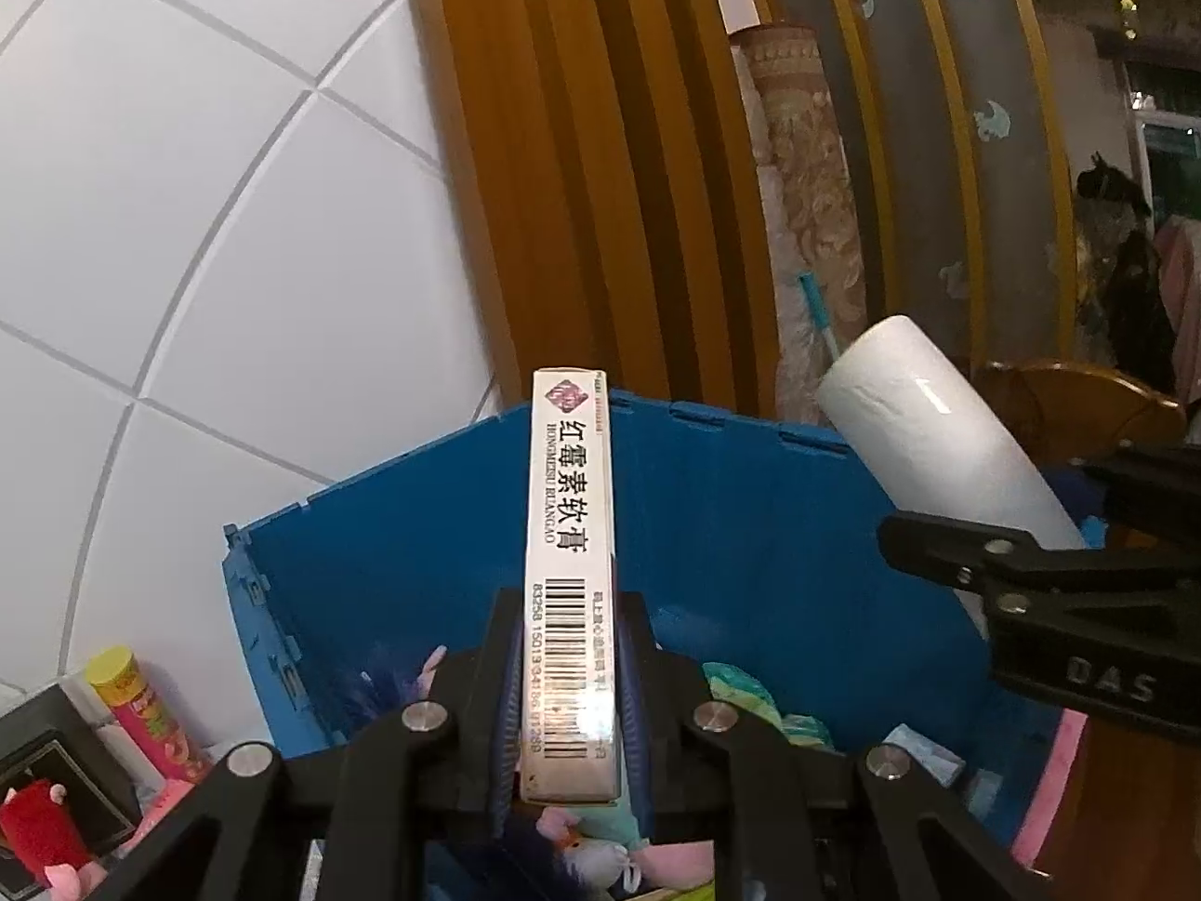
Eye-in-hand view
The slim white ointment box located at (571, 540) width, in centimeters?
It's about 1.9 centimeters across.

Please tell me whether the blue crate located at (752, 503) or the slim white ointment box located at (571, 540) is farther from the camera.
The farther one is the blue crate.

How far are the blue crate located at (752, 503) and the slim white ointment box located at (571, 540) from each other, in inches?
It's about 15.1 inches.

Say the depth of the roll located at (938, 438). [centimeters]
About 13.5 centimeters from the camera.

